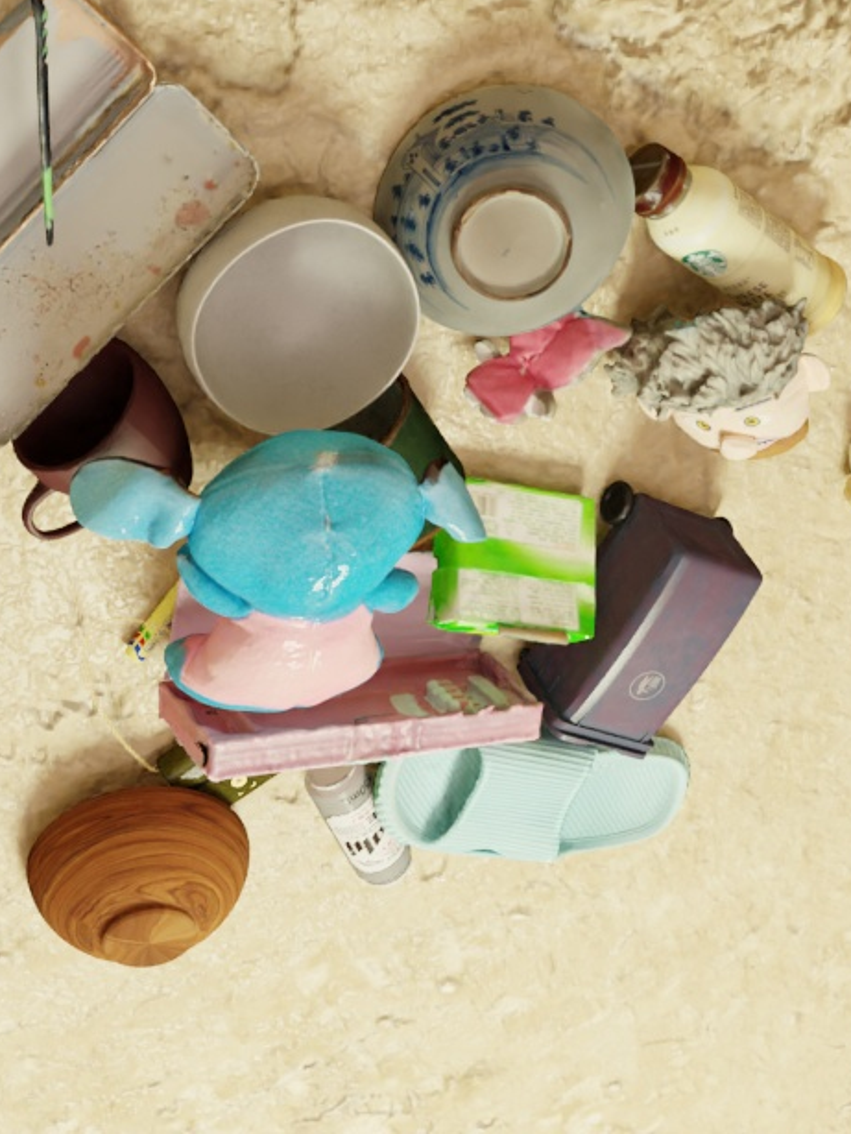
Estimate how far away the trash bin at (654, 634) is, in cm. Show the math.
Endpoints: (688, 509), (569, 741)
True span ~ 17.2 cm
Span in pixels = sqrt((688 - 569)**2 + (741 - 509)**2) = 261 px
Focal length ~ 1690 px
Depth = focal length * true span / span in pixels = 1690 * 17.2 / 261 = 111.4 cm
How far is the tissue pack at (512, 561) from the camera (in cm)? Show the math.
Endpoints: (432, 554), (596, 554)
True span ~ 10.3 cm
Span in pixels = 596 - 432 = 164 px
Depth = focal length * true span / span in pixels = 1690 * 10.3 / 164 = 106.1 cm
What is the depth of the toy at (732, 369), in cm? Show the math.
Endpoints: (610, 378), (831, 378)
True span ~ 13.7 cm
Span in pixels = 831 - 610 = 221 px
Depth = focal length * true span / span in pixels = 1690 * 13.7 / 221 = 104.8 cm
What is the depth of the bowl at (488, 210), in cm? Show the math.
Endpoints: (372, 210), (634, 210)
True span ~ 14.6 cm
Span in pixels = 634 - 372 = 262 px
Depth = focal length * true span / span in pixels = 1690 * 14.6 / 262 = 94.2 cm
